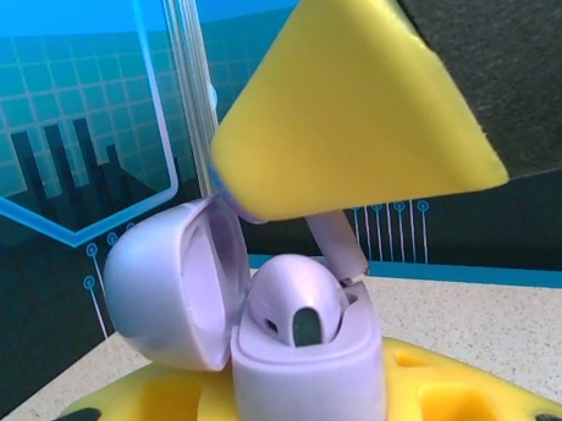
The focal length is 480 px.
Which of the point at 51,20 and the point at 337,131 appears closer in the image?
the point at 337,131

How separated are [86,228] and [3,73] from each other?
0.212m

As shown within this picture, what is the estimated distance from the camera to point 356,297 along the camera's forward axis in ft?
0.238

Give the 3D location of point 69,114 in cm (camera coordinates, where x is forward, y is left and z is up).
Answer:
(61.7, 27.0, 12.4)

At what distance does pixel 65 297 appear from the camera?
62.0 centimetres

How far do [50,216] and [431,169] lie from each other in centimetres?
62.0

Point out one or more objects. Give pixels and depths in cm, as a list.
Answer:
- lid (170, 286): 6.0 cm
- lavender charging case (308, 383): 5.5 cm

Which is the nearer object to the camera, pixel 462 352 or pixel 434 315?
pixel 462 352

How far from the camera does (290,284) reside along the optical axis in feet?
0.200

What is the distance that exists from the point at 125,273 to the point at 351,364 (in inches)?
1.22

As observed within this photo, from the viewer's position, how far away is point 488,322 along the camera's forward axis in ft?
1.835

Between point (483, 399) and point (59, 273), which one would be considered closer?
point (483, 399)

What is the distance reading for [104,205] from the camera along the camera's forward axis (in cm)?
67.1

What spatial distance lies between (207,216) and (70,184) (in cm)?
60.4

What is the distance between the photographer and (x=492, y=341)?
0.526 m

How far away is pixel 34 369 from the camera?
22.99 inches

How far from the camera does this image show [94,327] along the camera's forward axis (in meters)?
0.660

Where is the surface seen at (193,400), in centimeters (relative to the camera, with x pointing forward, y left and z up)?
(7.2, 1.3, -2.8)
